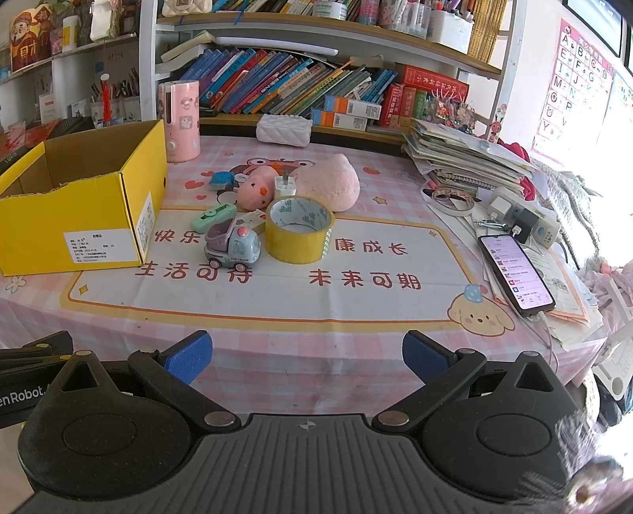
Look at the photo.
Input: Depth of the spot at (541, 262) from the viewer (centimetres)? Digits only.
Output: 38.6
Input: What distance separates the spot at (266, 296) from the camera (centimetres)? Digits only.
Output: 29.2
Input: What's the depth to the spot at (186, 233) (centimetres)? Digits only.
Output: 35.3
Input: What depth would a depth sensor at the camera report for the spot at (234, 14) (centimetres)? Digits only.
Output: 48.3
